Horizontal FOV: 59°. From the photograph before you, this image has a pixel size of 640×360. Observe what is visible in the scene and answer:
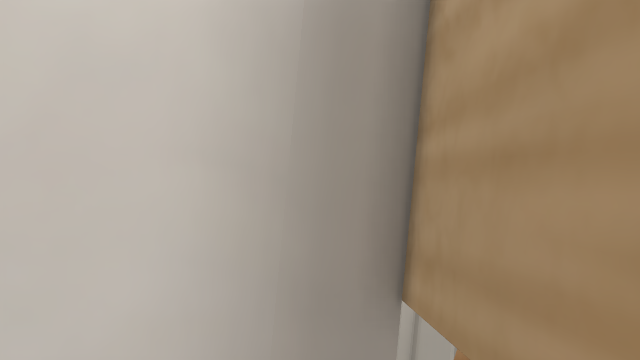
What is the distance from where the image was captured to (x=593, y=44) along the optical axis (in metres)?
0.22

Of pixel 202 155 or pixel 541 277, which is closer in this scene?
pixel 541 277

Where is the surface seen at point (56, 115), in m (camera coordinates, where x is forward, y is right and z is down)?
(0.416, -0.195, -0.048)

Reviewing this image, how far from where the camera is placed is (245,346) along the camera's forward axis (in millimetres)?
433

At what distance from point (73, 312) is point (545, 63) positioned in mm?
363

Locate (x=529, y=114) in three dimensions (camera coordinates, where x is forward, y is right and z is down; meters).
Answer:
(0.263, 0.098, -0.031)

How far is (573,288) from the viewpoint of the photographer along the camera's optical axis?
215 millimetres

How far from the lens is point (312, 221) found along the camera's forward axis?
43.8 cm

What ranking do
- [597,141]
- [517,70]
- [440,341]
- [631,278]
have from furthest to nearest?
[440,341] → [517,70] → [597,141] → [631,278]

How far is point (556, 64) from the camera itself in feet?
0.80

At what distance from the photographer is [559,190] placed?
0.758 feet

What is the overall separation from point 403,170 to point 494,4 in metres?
0.16

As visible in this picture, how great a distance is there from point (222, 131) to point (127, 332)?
0.551ft

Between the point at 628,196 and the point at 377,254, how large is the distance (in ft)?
0.88

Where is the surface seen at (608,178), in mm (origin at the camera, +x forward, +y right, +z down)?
(200, 103, -1)

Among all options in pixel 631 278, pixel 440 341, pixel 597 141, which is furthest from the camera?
pixel 440 341

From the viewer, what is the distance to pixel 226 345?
17.00 inches

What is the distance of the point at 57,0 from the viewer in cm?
41.5

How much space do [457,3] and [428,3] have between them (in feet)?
0.23

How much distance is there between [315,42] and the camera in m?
0.44

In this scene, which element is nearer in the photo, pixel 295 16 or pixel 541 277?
pixel 541 277

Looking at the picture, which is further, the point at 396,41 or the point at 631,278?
the point at 396,41

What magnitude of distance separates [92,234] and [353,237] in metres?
0.20
